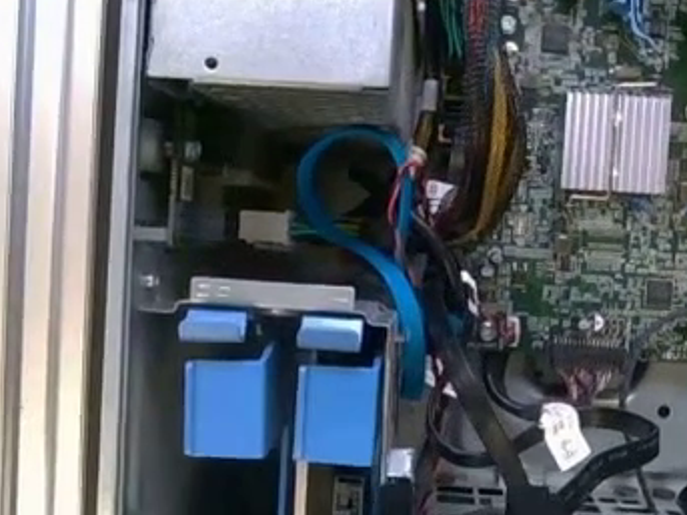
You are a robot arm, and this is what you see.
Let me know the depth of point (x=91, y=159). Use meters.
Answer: approximately 0.388 meters
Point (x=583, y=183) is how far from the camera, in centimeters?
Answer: approximately 32.4 centimeters
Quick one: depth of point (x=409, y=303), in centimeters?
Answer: approximately 25.0 centimeters
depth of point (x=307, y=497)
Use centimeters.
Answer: approximately 21.5 centimeters
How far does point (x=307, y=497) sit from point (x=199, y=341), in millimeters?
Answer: approximately 52 millimeters
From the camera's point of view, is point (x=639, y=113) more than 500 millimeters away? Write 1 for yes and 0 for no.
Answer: 0
